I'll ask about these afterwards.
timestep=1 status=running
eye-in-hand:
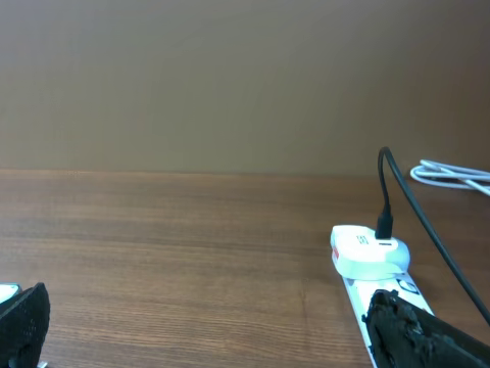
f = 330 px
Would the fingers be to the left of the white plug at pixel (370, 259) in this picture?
Yes
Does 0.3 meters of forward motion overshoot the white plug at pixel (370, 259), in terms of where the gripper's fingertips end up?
Yes
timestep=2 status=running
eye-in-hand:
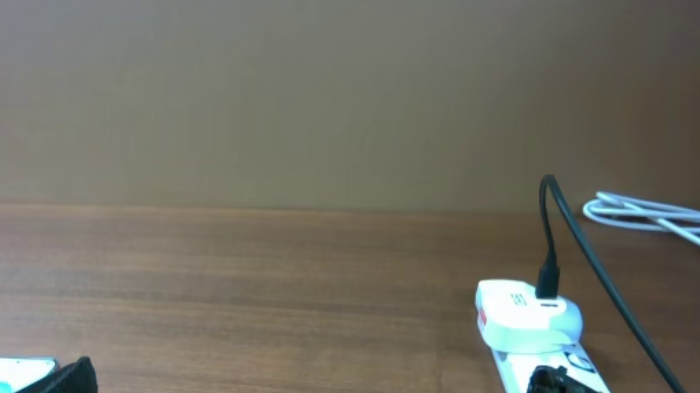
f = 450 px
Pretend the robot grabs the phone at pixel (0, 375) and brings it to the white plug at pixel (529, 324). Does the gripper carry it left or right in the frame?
Right
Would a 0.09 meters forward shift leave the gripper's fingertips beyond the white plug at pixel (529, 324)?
No
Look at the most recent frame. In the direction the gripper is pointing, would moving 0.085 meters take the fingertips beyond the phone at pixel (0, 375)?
No
